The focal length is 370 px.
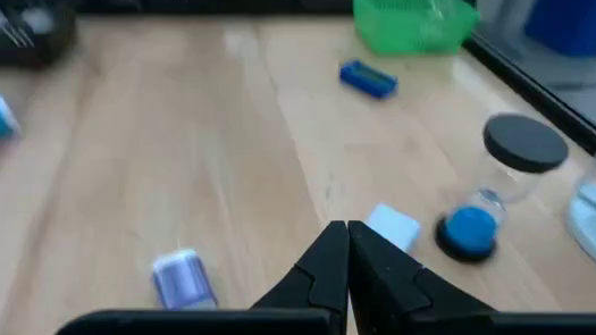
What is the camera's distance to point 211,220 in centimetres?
27.2

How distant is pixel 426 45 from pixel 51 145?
17.80 inches

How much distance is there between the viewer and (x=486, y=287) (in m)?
0.247

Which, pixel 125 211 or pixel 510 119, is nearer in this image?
pixel 510 119

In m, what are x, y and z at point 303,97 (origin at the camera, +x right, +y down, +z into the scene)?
(0.007, -0.077, 0.406)

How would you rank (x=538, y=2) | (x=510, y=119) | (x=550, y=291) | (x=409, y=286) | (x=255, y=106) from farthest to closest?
(x=538, y=2)
(x=255, y=106)
(x=550, y=291)
(x=510, y=119)
(x=409, y=286)

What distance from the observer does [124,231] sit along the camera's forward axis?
0.853 feet

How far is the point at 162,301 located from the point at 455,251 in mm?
195

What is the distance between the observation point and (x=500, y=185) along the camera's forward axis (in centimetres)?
22.3

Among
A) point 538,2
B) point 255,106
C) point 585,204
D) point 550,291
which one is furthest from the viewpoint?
point 538,2

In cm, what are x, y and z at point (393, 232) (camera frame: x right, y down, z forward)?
(6.7, 4.6, 25.7)

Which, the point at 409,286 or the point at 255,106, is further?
the point at 255,106

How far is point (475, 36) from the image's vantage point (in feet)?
1.710

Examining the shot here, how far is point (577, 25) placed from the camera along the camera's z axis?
237.5 cm

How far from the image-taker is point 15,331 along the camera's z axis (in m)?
0.207

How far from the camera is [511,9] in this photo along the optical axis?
2.586m

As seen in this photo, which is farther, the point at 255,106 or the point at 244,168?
the point at 255,106

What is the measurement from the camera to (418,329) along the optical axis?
51 mm

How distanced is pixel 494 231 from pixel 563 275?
0.213 ft

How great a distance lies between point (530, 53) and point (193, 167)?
9.499 feet

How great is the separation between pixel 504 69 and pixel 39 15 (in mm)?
575

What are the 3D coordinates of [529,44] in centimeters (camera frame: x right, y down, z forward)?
(168.8, -89.3, 261.7)

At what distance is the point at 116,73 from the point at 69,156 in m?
0.139
